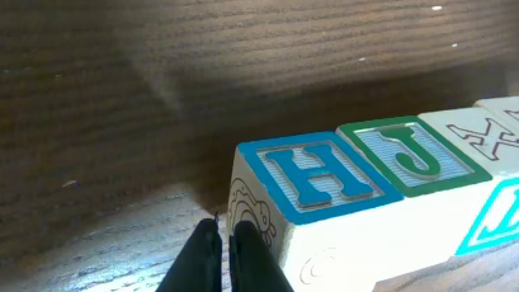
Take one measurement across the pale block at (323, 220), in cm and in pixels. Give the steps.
Physical span ≈ 4.0 cm
Edge pixels: (246, 143), (367, 264)
Span in pixels = sqrt((367 - 246)^2 + (264 - 143)^2) = 171 px
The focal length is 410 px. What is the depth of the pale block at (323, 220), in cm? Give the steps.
Distance = focal length * physical span / span in pixels = 410 * 4.0 / 171 = 9.6 cm
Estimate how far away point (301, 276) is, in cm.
9.0
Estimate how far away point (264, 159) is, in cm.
10.0
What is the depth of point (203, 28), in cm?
11.9
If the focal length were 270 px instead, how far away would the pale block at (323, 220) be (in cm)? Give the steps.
Distance = focal length * physical span / span in pixels = 270 * 4.0 / 171 = 6.3 cm
